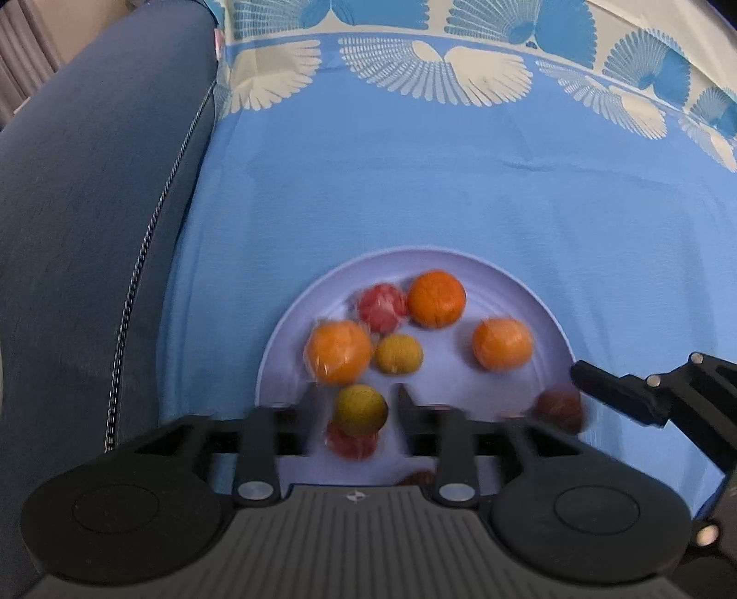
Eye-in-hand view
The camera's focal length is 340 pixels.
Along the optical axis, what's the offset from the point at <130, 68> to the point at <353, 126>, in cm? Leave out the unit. 12.7
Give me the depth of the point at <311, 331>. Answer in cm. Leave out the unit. 21.5
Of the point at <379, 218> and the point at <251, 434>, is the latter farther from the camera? No.
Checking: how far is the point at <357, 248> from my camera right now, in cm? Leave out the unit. 25.7
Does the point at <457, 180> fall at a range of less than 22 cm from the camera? No.
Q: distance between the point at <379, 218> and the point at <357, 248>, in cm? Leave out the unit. 3.5
